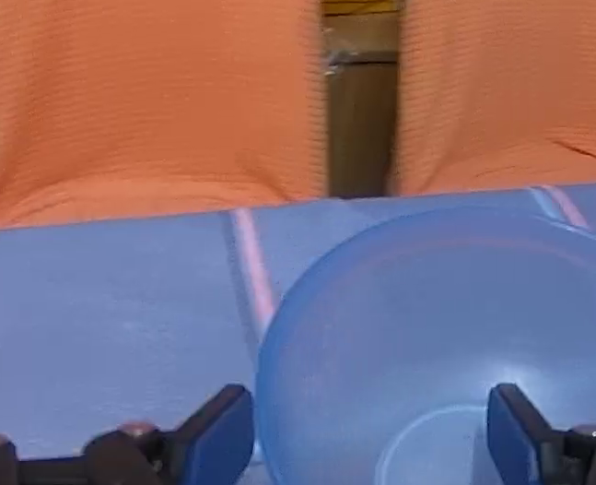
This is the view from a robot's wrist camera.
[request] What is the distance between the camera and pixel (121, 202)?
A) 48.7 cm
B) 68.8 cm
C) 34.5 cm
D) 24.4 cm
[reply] B
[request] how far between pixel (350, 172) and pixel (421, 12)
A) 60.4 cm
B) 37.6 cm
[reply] B
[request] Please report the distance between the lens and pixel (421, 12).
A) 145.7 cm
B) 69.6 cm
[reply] B
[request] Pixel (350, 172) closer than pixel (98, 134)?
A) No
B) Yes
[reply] A
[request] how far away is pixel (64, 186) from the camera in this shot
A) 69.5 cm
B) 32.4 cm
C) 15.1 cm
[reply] A
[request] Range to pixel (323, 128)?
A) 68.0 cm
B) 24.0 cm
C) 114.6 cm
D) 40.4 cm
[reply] A
